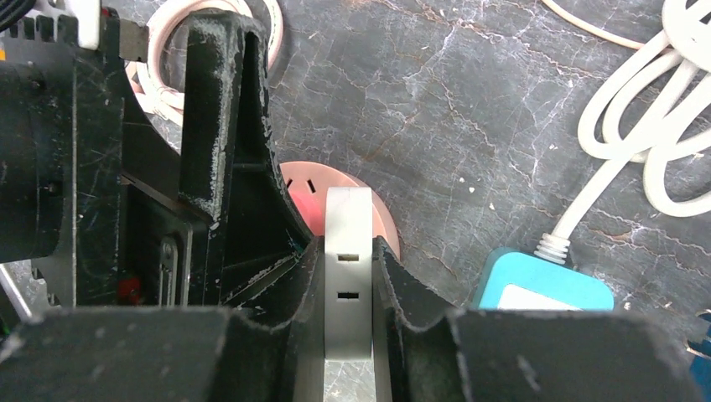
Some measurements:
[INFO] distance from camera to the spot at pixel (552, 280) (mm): 152
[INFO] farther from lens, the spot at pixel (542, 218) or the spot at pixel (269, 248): spot at pixel (542, 218)
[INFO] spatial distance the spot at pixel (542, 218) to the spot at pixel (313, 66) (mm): 157
